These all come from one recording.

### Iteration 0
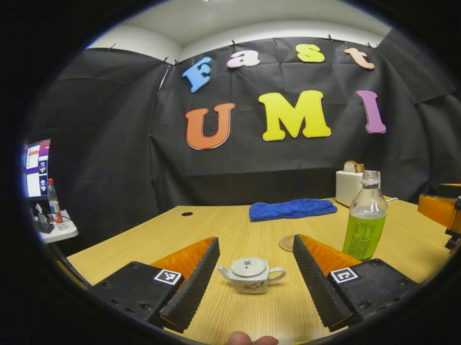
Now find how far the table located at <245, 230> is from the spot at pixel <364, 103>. 0.911 m.
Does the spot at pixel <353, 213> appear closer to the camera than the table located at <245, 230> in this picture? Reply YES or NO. YES.
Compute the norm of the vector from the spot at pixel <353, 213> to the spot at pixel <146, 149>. 1.073 m.

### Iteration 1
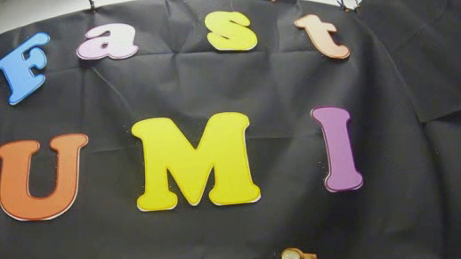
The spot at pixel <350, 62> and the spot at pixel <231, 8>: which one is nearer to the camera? The spot at pixel <350, 62>.
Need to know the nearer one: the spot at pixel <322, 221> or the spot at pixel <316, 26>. The spot at pixel <322, 221>.
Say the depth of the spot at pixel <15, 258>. 0.550 m.
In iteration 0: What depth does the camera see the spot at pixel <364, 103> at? 0.497 m.
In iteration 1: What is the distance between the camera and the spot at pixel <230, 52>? 1.036 m.
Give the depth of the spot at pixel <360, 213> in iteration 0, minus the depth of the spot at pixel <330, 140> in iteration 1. -0.739 m.
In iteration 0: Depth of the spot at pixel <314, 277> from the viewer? 0.065 m.
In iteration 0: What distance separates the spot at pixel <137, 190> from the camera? 0.821 m.
